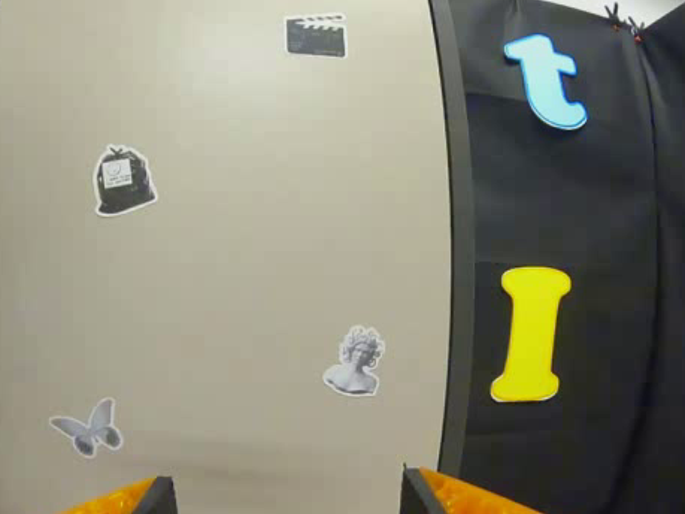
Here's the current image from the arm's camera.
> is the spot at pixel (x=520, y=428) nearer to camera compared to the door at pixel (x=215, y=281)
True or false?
false
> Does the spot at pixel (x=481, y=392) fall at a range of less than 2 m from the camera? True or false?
true
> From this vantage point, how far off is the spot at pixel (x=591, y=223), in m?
0.807 m
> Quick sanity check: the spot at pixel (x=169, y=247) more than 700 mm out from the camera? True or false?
false
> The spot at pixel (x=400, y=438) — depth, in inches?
11.9 in
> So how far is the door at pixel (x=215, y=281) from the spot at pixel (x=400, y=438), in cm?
17.2 cm
